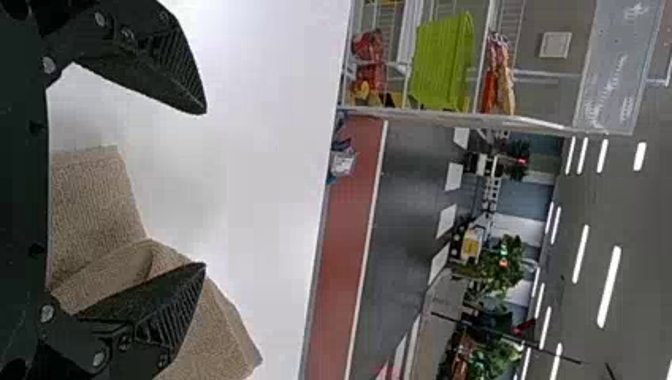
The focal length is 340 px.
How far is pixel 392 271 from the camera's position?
4134 millimetres

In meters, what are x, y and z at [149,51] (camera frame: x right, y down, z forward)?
(-0.077, -0.057, 0.140)

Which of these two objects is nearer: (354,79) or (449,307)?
(354,79)

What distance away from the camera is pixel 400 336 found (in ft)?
16.699

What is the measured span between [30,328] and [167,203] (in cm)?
24.3

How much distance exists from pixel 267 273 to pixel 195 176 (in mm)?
196

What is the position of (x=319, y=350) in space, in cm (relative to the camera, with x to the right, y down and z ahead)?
(-14.3, 137.6, 289.7)

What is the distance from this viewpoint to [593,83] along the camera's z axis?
1.283 m

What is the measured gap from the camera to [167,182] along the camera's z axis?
12.67 inches

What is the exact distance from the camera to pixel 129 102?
27.8cm

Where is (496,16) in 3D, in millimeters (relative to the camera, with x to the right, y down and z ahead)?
(667, -716, 1414)

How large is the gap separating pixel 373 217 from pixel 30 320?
321.6 cm

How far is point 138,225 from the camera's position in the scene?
0.928ft

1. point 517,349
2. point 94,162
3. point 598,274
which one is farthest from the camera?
point 517,349

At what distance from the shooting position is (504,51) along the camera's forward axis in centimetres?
126.3

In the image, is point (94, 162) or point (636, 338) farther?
point (636, 338)

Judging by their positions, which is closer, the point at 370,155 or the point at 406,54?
the point at 406,54

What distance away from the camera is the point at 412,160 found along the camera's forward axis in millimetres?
4122

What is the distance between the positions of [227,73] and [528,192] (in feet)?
46.708

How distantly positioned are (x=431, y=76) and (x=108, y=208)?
4.274 ft

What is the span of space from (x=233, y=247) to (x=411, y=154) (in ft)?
12.260

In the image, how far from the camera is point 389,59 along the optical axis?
172.4cm

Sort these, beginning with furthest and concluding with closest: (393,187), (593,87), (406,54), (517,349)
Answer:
(517,349), (393,187), (406,54), (593,87)
